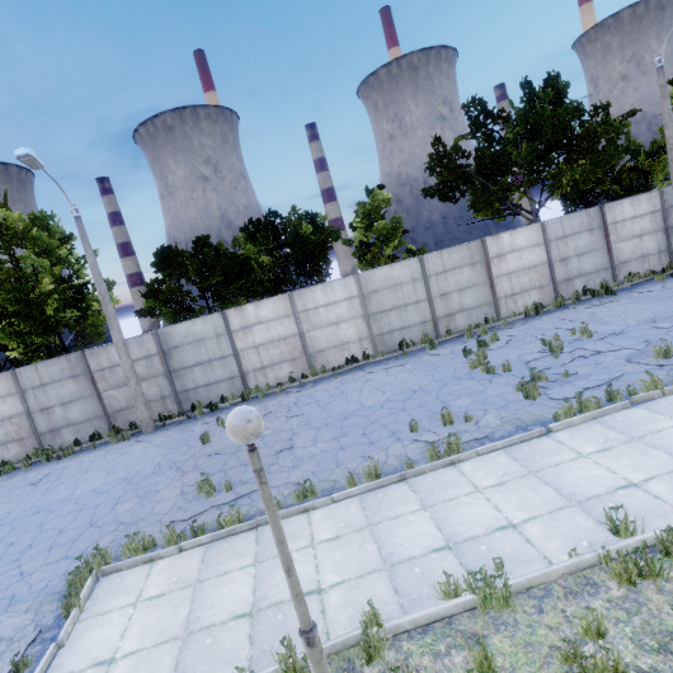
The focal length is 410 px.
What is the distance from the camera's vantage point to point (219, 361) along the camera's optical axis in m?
17.0

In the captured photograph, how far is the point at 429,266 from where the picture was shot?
17700 mm

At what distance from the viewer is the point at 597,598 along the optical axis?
16.1ft

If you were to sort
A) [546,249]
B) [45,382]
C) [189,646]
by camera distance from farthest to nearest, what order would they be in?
[546,249] > [45,382] > [189,646]

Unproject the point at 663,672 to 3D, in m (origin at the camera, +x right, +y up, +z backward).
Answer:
(3.02, -3.11, -4.08)

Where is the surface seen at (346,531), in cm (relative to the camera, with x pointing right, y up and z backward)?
(14, -332, -711)

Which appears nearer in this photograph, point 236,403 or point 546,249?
point 236,403

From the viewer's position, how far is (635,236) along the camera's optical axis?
19143 mm

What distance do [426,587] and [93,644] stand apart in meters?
4.94

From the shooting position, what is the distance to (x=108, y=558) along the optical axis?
303 inches

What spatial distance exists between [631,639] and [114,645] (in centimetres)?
651

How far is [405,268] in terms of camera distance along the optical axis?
1754cm

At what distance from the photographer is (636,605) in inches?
187

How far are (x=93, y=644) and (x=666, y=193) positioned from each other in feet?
83.0

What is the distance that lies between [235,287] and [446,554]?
54.8 ft

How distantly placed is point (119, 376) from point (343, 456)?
11.2 m

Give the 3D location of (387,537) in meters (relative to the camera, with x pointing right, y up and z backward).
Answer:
(0.80, -3.22, -6.71)

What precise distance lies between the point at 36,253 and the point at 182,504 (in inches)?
581

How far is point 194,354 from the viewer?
16786mm

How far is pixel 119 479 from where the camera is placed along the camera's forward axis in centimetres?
1185

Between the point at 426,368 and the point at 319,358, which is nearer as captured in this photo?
the point at 426,368

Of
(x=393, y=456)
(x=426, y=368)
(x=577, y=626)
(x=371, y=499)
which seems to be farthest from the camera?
(x=426, y=368)
